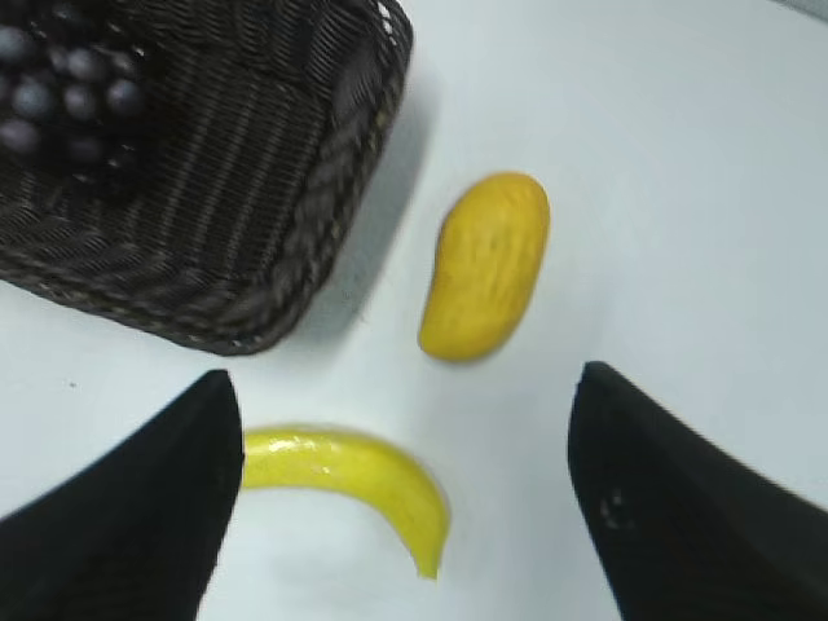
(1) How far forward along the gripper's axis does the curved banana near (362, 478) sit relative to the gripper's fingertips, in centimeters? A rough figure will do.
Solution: Around 17 centimeters
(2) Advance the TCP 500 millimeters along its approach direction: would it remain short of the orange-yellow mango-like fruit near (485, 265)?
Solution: No
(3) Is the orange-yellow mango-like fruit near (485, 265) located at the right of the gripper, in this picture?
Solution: Yes
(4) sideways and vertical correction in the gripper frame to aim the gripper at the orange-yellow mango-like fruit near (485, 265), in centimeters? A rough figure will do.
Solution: Right by 4 centimeters and down by 5 centimeters
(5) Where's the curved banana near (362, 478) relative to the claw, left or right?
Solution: Left
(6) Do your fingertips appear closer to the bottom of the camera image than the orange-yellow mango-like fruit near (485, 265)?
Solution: Yes
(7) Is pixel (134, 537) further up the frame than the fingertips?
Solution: No
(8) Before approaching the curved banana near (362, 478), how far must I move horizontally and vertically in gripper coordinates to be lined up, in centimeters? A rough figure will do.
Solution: Left by 2 centimeters and down by 16 centimeters
